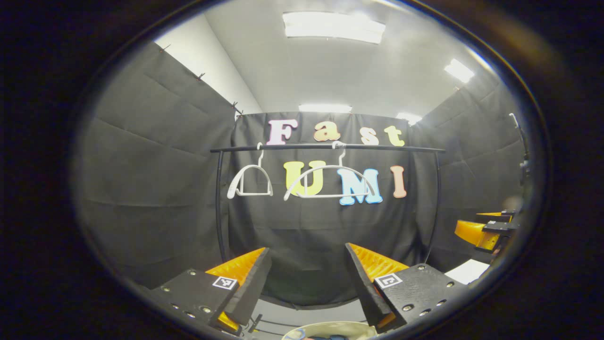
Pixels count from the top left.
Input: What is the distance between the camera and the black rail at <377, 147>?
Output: 47.3 cm
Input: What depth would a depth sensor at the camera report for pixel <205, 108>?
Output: 99.2 cm
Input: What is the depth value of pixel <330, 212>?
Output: 93.8 cm
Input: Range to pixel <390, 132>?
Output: 114.5 cm
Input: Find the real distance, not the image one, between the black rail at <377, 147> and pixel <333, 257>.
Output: 79.3 cm
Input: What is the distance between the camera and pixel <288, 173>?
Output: 112.5 cm
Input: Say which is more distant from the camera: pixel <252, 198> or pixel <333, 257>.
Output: Pixel <252, 198>
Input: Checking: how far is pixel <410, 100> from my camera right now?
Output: 199.3 cm
